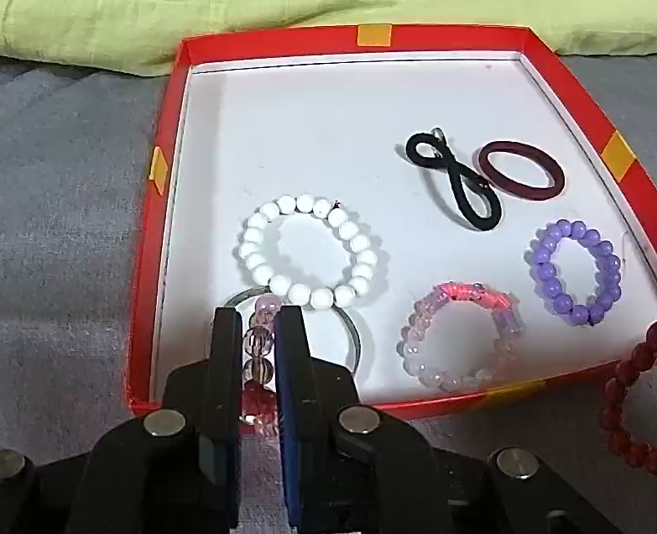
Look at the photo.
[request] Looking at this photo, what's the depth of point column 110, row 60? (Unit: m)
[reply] I'd estimate 0.321m.
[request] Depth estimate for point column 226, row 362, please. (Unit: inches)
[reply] Point column 226, row 362 sits about 4.0in away.
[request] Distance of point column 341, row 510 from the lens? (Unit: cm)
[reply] It's about 7.4cm away.
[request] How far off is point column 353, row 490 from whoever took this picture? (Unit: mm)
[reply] Approximately 76mm.
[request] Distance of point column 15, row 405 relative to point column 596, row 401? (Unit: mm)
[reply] That's roughly 251mm.
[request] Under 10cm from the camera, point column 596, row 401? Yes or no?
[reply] no
